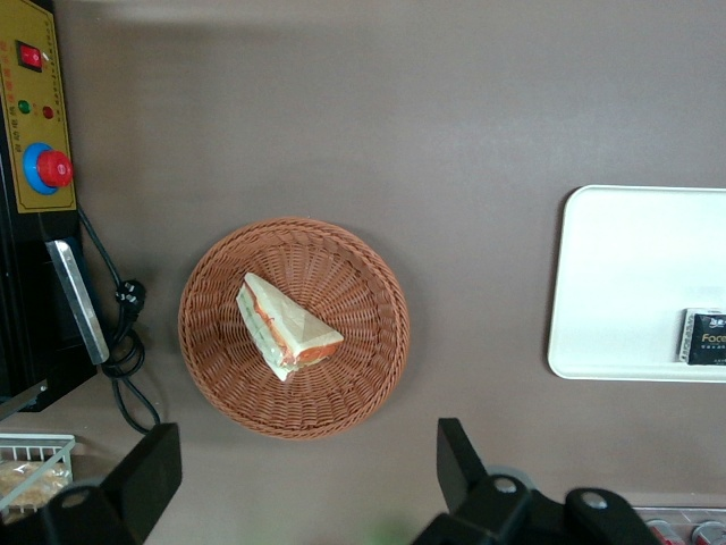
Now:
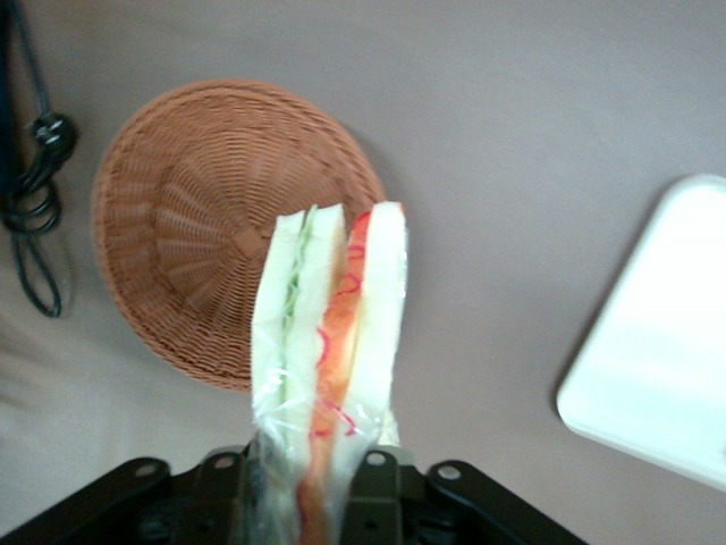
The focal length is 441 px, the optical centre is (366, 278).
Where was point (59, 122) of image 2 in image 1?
[133, 286]
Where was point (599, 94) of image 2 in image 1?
[500, 155]
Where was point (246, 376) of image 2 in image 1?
[325, 424]
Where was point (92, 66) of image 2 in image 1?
[146, 239]
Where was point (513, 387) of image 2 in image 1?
[516, 365]
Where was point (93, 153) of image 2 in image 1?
[160, 299]
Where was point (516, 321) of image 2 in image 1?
[501, 318]
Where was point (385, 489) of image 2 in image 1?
on the gripper
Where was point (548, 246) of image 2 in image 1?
[503, 260]
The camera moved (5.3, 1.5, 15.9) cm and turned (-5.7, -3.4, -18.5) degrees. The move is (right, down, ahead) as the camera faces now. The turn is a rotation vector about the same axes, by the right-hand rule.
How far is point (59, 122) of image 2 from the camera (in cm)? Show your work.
Match in image 1: (133, 286)
Lens distortion: small
Without the rotation = (133, 286) rotated by (5.7, 3.4, 18.5) degrees = (179, 174)
Parallax in x = 179 - 59 = 120 px
Pixels from centre = 179 - 366 = -187 px
Depth = (focal length × move right - pixels from centre × move ahead) / parallax = (441 × 5.3 - (-187) × 15.9) / 120 = (2337.3 - (-2973.3)) / 120 = 5310.6 / 120 = 44.3 cm
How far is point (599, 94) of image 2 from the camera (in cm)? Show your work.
Match in image 1: (500, 155)
Lens distortion: small
Without the rotation = (500, 155) rotated by (5.7, 3.4, 18.5) degrees = (574, 160)
Parallax in y = 160 - 94 = 66 px
Pixels from centre = 160 - 278 = -118 px
Depth = (focal length × move down - pixels from centre × move ahead) / parallax = (441 × 1.5 - (-118) × 15.9) / 66 = (661.5 - (-1876.2)) / 66 = 2537.7 / 66 = 38.4 cm
